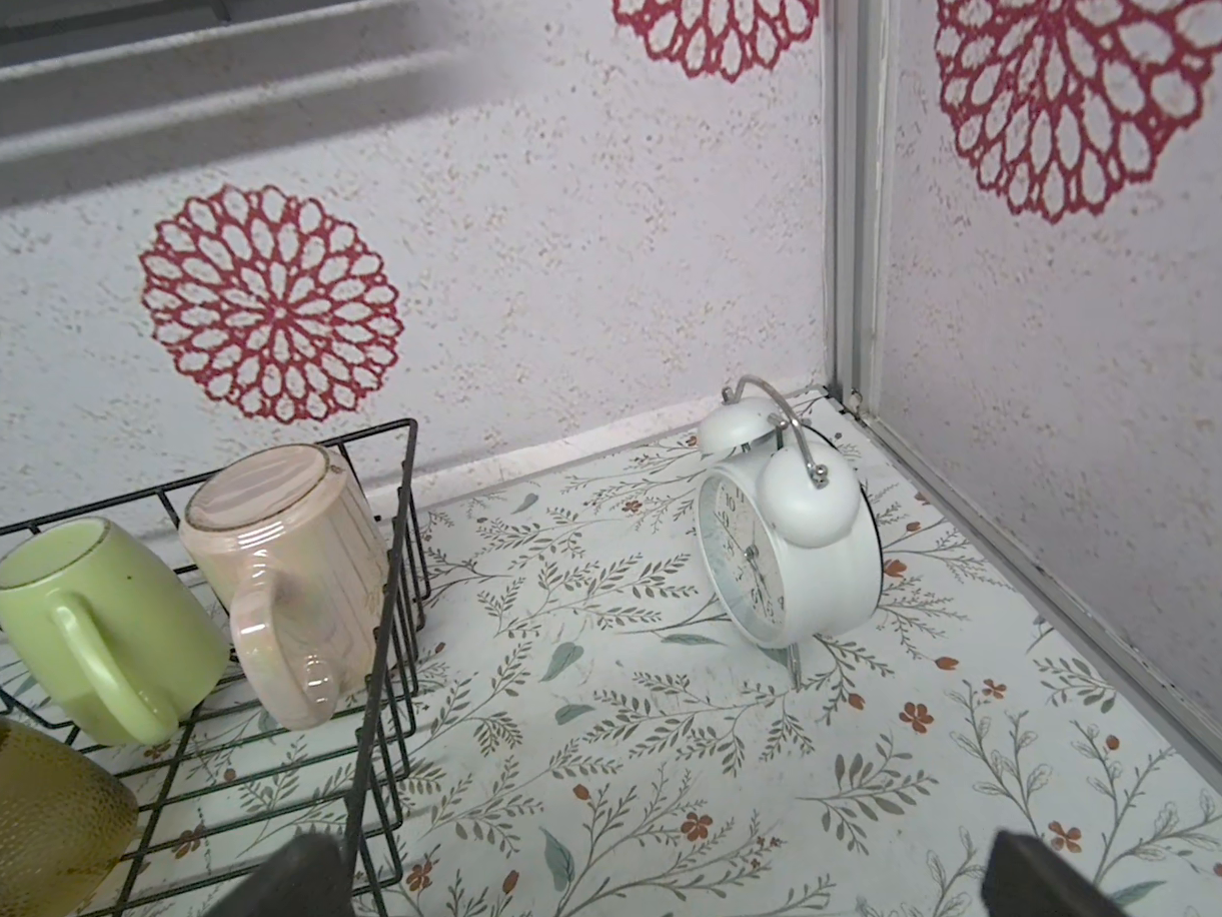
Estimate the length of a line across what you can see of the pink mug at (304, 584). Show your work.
Actual size ≈ 13.4 cm
Opposite edges: (244, 457), (355, 691)
Size in the image = √((355 − 244)² + (691 − 457)²) = 259 px
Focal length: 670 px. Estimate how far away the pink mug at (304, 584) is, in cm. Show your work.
Depth = focal length × actual size / size in the image = 670 × 13.4 / 259 = 34.7 cm
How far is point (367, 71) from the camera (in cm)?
44.7
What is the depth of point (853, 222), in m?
0.562
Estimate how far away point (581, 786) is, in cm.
35.5
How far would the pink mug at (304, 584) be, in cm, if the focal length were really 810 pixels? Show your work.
Depth = focal length × actual size / size in the image = 810 × 13.4 / 259 = 41.9 cm
